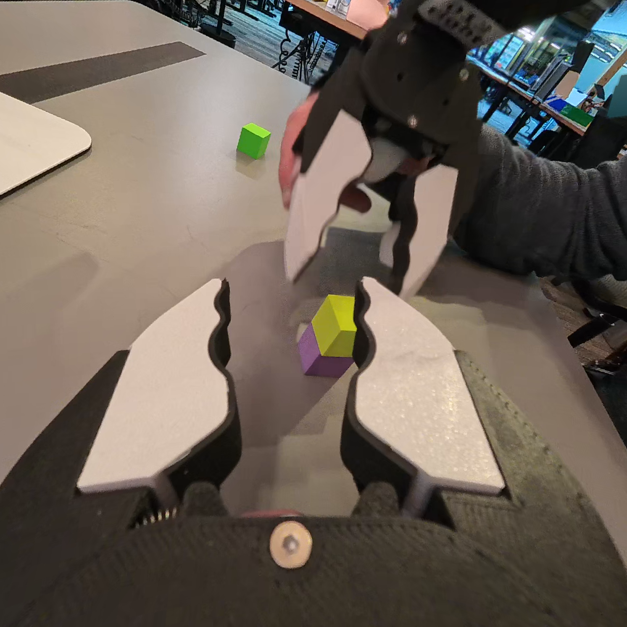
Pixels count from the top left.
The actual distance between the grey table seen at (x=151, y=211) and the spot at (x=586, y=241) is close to 434 mm.
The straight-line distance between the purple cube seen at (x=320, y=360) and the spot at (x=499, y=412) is 129 mm.
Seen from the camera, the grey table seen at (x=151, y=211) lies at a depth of 253 mm.
